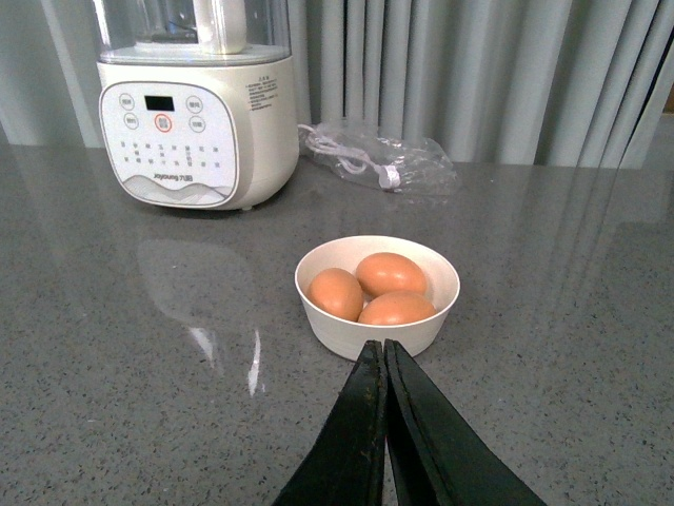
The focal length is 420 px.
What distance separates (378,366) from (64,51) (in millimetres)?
818

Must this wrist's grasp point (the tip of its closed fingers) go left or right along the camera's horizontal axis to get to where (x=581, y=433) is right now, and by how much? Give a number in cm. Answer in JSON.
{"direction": "right", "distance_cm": 13.6}

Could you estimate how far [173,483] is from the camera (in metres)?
0.217

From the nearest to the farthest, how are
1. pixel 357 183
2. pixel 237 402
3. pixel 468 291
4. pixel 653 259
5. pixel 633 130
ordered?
pixel 237 402
pixel 468 291
pixel 653 259
pixel 357 183
pixel 633 130

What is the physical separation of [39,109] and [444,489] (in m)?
0.951

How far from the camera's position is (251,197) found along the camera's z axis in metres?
0.484

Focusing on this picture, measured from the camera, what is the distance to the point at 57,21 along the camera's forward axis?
0.647 m

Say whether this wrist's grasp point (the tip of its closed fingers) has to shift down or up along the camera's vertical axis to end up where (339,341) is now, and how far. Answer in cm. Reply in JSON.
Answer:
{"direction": "down", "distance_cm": 3.2}

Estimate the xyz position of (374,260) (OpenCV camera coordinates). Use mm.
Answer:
(29, 2, 334)

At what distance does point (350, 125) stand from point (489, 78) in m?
0.223

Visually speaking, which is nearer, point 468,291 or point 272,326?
point 272,326

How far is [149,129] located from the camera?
0.433 m

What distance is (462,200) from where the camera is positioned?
0.555 metres

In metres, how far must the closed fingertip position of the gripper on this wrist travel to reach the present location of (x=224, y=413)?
0.188

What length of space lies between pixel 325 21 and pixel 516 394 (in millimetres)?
557

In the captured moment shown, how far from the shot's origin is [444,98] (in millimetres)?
673

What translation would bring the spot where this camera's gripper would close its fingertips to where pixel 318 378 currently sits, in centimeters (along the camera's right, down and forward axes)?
(-2.1, 5.8, 18.1)

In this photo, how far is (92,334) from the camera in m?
0.317

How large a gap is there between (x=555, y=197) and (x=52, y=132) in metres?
0.877

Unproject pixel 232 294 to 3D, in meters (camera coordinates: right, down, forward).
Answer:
(-0.092, 0.032, 0.364)

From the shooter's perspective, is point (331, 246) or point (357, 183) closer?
point (331, 246)

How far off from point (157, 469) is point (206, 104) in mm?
325

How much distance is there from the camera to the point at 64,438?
0.240 m

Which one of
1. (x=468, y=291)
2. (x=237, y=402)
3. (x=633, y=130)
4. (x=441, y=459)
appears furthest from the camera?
(x=633, y=130)

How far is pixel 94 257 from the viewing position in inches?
16.39

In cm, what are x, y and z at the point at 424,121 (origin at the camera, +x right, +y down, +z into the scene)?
(14.0, -22.1, 67.7)

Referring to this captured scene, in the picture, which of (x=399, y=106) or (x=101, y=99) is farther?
(x=399, y=106)
